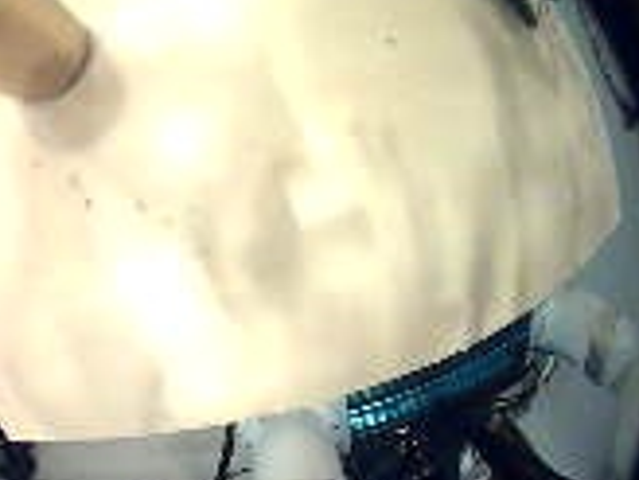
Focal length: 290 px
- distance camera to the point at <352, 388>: 31.2 cm
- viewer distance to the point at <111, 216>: 21.9 cm
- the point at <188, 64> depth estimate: 23.0 cm
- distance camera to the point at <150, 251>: 23.5 cm
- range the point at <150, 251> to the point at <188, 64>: 17.7 cm
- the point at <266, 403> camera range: 28.9 cm
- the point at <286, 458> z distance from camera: 25.6 cm
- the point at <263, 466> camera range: 25.6 cm
